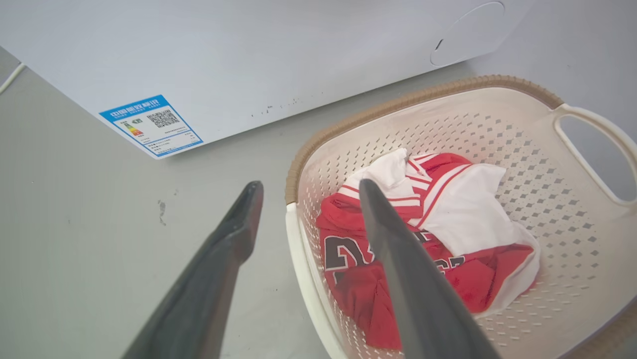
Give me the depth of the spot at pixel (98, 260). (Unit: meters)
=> 0.344 m
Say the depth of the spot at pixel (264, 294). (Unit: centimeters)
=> 31.9 cm
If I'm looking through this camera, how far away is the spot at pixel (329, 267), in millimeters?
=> 286 mm
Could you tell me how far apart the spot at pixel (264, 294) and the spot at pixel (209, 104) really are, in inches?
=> 10.0 in
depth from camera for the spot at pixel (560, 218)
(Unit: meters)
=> 0.263 m
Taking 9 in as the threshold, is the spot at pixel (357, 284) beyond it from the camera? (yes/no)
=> yes
